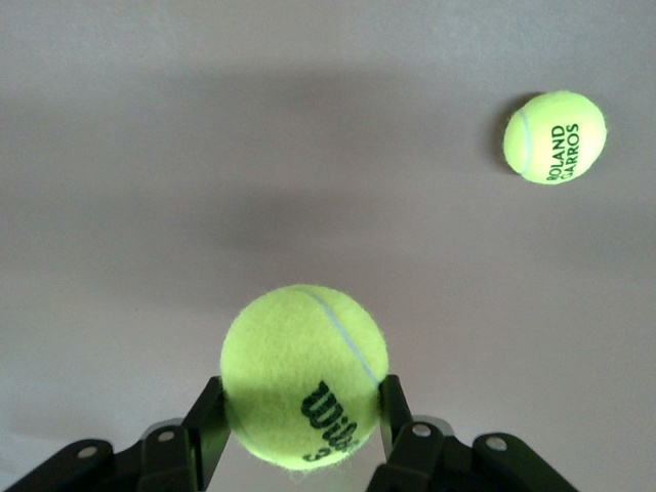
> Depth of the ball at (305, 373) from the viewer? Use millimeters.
That's 121 millimeters.
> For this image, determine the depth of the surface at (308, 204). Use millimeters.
Its depth is about 392 millimeters.
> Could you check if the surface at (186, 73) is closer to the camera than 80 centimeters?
yep
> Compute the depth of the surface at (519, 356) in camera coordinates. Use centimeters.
Roughly 43 centimeters.
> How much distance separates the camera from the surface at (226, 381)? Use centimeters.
Approximately 13 centimeters.
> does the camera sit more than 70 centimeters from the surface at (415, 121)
nope
